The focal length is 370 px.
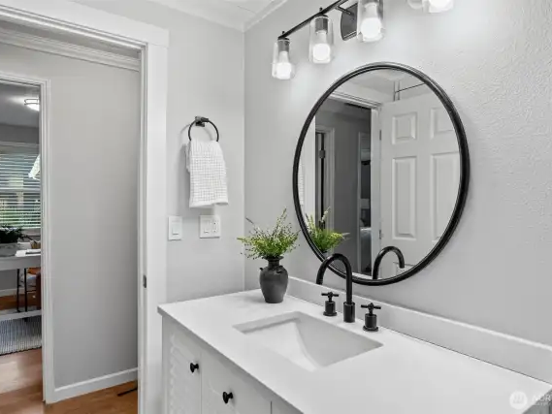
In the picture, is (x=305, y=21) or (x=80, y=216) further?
(x=80, y=216)

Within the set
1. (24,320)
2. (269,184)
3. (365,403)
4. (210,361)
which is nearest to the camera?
(365,403)

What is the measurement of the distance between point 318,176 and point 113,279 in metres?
1.78

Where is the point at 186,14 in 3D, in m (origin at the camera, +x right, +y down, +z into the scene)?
(-0.45, -0.97, 1.89)

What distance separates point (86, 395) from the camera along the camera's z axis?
249 centimetres

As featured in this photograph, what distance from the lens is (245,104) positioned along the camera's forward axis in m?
2.07

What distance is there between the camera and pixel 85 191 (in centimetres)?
253

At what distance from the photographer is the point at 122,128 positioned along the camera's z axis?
8.77ft

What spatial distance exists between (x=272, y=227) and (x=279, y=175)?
0.26 m

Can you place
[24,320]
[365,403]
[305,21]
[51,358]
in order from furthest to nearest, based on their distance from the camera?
[24,320] > [51,358] > [305,21] > [365,403]

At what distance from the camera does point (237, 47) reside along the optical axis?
2.06 meters

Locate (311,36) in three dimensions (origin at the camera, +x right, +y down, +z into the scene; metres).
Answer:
(0.14, -0.64, 1.40)

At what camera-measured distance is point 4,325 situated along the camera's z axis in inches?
158

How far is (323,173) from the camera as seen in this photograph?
1.59m

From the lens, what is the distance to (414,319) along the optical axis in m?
1.16

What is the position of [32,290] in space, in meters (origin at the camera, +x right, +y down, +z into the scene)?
(-3.06, 1.05, 4.79)

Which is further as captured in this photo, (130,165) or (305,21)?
(130,165)

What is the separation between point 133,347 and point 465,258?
95.8 inches

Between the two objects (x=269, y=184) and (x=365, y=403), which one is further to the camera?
(x=269, y=184)

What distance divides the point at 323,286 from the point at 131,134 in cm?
189

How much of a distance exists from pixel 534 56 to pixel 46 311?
9.05 ft

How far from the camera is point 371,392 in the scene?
824 mm

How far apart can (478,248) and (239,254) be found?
1308 mm
